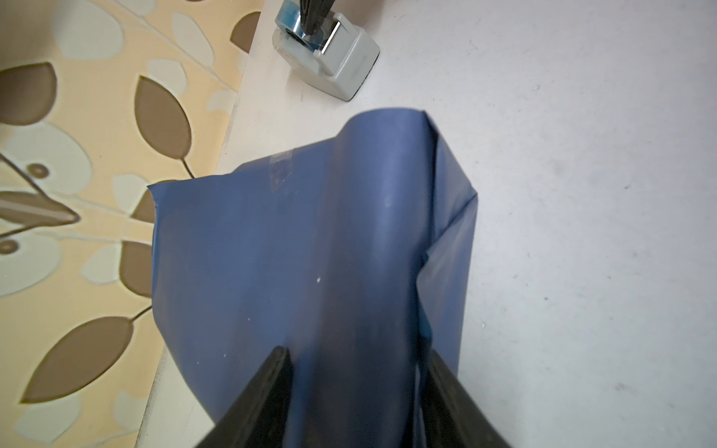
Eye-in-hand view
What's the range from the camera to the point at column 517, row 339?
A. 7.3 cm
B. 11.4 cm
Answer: B.
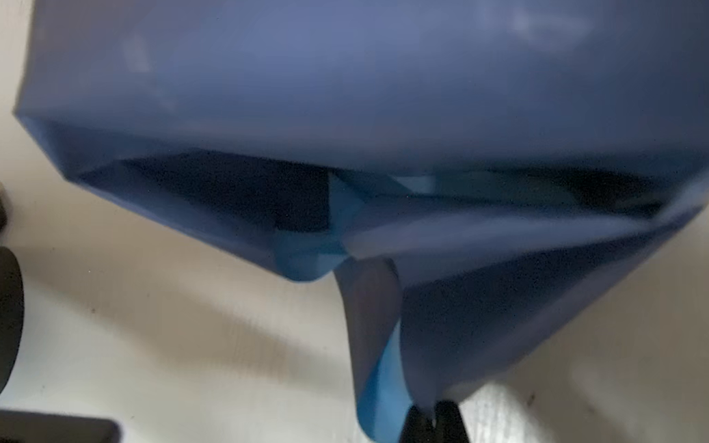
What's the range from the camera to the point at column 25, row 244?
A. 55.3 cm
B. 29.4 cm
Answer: B.
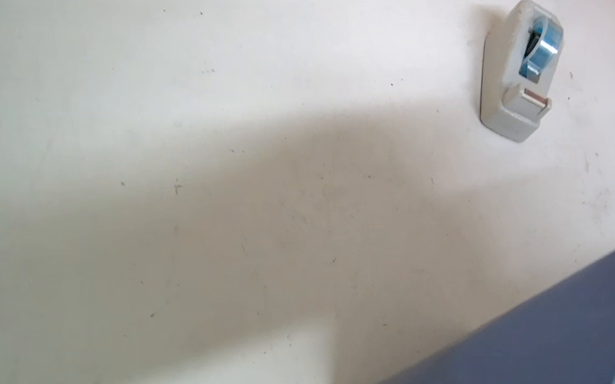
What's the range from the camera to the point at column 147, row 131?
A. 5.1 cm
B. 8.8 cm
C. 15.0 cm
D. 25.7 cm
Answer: D.
